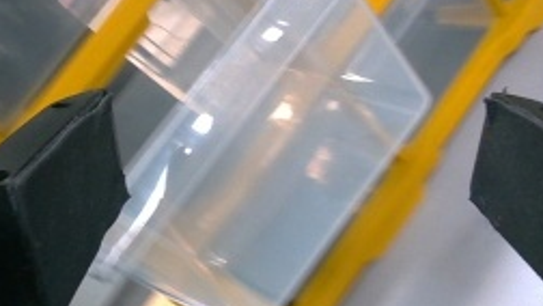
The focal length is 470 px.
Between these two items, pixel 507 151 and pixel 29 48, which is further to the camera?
pixel 29 48

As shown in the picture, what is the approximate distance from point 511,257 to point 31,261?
24.1 centimetres

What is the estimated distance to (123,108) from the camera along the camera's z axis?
21.1 centimetres

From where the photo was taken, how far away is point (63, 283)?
0.080 meters

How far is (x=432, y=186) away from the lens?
1.004ft

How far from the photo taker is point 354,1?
0.474 feet

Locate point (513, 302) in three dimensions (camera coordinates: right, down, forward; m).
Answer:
(0.121, 0.075, 0.231)

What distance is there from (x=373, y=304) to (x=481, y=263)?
0.068 meters

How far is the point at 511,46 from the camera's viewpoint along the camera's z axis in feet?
1.030

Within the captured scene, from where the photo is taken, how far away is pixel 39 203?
0.074 meters

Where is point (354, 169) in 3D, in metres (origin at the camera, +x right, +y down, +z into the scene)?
(0.032, 0.006, 0.182)

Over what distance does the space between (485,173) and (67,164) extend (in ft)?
0.281

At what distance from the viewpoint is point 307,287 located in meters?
0.292

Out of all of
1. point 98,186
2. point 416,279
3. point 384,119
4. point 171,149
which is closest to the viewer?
point 98,186

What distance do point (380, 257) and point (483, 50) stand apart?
0.153 metres

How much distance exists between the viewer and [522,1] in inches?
12.32

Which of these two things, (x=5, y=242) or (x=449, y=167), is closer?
(x=5, y=242)

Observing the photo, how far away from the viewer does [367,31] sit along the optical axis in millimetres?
156

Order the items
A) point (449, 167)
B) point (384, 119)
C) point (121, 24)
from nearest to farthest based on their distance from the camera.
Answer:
1. point (384, 119)
2. point (121, 24)
3. point (449, 167)

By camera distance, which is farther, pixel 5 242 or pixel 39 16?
pixel 39 16

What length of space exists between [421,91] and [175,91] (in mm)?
111

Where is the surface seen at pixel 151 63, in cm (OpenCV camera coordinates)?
(-5.4, -4.0, 21.2)

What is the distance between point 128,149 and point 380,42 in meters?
0.124
